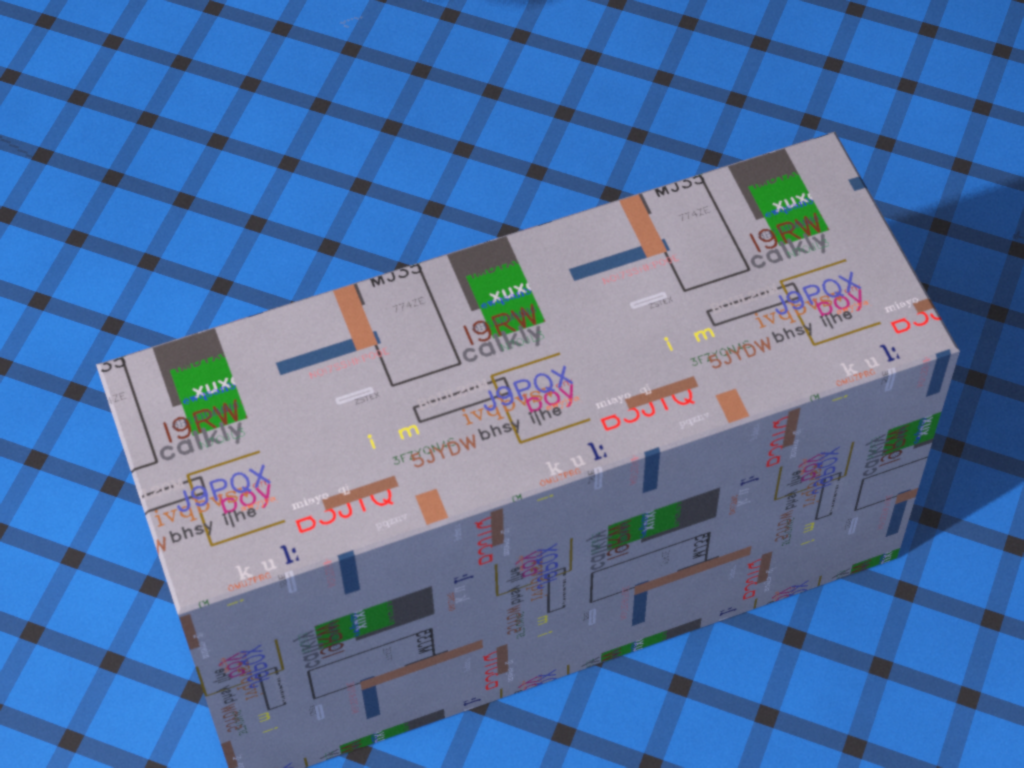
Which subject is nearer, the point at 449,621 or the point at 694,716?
the point at 449,621

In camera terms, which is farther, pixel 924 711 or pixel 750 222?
pixel 924 711

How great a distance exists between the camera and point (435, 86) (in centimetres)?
60.1

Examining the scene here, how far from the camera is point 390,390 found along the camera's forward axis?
0.442 metres

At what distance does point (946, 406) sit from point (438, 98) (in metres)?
0.160

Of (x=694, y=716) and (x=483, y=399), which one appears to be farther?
(x=694, y=716)

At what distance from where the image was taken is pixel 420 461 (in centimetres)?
43.3

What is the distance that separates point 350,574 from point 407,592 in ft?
0.063

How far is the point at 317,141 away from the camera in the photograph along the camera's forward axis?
59.2 cm

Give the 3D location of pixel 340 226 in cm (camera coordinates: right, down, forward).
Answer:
(-4.5, -4.1, 57.8)

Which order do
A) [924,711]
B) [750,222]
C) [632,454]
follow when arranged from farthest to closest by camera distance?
[924,711]
[750,222]
[632,454]

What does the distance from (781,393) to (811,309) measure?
0.83 inches

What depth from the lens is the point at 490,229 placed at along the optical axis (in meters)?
0.576

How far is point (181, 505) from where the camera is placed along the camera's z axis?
0.429 m

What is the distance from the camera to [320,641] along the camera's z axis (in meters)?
0.449

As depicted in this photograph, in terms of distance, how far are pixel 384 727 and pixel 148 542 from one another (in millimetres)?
78

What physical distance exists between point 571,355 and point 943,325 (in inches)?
2.97

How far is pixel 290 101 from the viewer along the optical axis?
23.58 inches

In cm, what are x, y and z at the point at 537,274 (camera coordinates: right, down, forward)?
(0.5, -2.2, 45.6)

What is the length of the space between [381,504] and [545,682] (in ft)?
0.324

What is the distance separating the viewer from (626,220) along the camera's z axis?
1.517 feet

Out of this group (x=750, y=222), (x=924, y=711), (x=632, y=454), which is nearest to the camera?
(x=632, y=454)

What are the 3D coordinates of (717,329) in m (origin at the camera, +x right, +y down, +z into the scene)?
(0.041, -0.011, 0.448)
